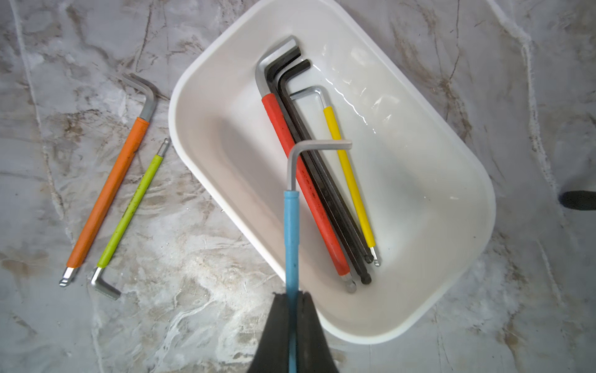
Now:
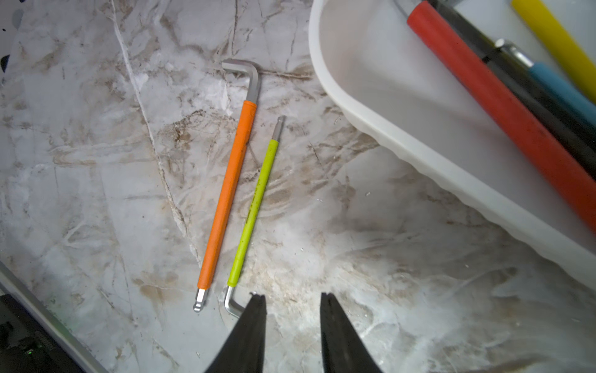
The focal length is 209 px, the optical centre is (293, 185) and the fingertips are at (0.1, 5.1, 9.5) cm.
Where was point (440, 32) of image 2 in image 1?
[276, 118]
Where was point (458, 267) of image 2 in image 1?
[267, 267]
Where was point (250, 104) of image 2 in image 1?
[141, 121]
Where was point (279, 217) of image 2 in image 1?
[154, 216]
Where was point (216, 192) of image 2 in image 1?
[99, 186]
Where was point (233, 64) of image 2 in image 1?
[133, 81]
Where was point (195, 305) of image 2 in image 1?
[62, 281]
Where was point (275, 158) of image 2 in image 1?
[158, 169]
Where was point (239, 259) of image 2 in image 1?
[112, 245]
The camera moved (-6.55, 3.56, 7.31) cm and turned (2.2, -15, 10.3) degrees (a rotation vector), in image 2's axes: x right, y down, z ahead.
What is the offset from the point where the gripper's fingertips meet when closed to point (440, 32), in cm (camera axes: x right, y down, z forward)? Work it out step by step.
In image 1: (276, 118)
Lens distortion: small
With the camera's turn undone = (276, 118) rotated by (-2.2, 15, -10.3) degrees = (320, 126)
Shift in x = 320 − 440 = -120 px
Pixels from centre = 320 − 293 = 27 px
Depth = (focal length × move right − pixels from centre × move ahead) / shift = (209 × (-6.55) − 27 × 7.31) / (-120) = (-1368.95 − 197.37) / (-120) = -1566.32 / (-120) = 13.1 cm
Right of the camera ≈ 9.2 cm
Down from the camera ≈ -8.9 cm
Offset = (right, down, depth) − fingertips = (9.2, -8.9, 13.1) − (0.1, 5.1, 9.5) = (9.1, -14.0, 3.6) cm
Would the fingertips close on that exact spot? no
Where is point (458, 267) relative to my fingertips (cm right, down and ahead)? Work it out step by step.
In image 1: (267, 267)
Lens distortion: small
With the camera's turn undone = (267, 267) rotated by (-2.2, 15, -10.3) degrees = (338, 276)
Shift in x = 338 − 458 = -120 px
Pixels from centre = 338 − 293 = 45 px
Depth = (focal length × move right − pixels from centre × move ahead) / shift = (209 × (-6.55) − 45 × 7.31) / (-120) = (-1368.95 − 328.95) / (-120) = -1697.9 / (-120) = 14.1 cm
Right of the camera ≈ 11.1 cm
Down from the camera ≈ 5.2 cm
Offset = (right, down, depth) − fingertips = (11.1, 5.2, 14.1) − (0.1, 5.1, 9.5) = (11.0, 0.1, 4.6) cm
Would the fingertips close on that exact spot? no
